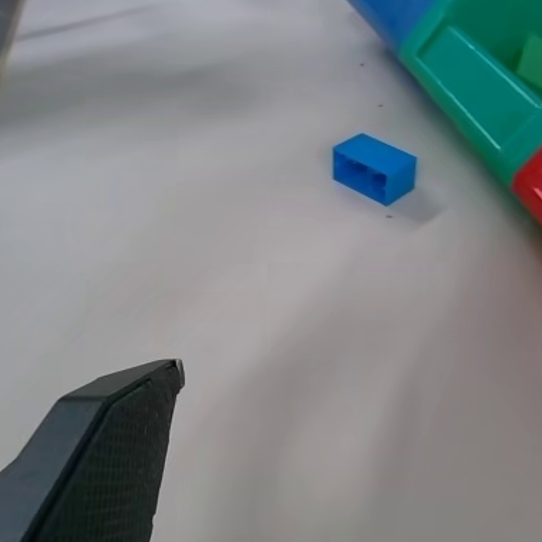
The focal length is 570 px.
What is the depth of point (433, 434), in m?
0.159
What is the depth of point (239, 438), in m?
0.159
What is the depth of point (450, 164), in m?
0.261
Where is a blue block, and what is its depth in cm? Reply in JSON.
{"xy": [376, 168], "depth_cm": 22.8}
